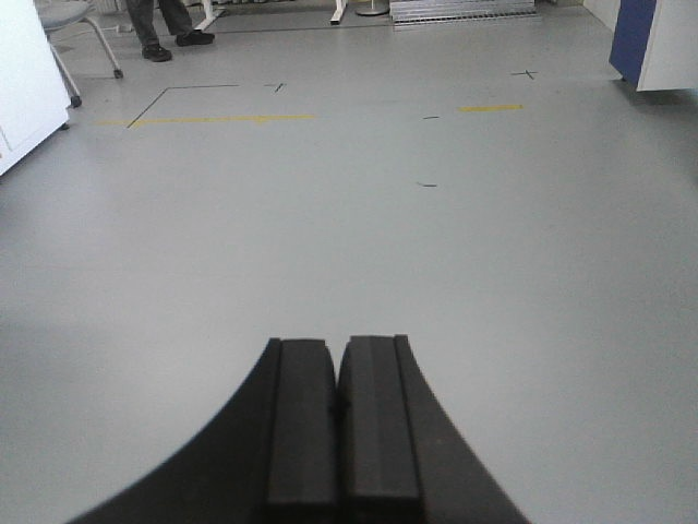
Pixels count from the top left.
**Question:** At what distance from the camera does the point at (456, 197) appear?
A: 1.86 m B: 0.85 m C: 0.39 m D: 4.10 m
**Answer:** A

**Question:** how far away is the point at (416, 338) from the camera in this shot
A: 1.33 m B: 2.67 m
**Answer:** A

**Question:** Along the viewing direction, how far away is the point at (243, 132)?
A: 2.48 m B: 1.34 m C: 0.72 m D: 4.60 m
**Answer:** A

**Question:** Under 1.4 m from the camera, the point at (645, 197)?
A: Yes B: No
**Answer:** B

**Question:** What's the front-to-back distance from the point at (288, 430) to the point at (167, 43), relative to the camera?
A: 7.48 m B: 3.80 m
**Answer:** B

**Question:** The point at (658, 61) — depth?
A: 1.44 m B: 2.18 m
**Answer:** B

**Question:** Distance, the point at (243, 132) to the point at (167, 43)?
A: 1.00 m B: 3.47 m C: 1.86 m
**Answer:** C

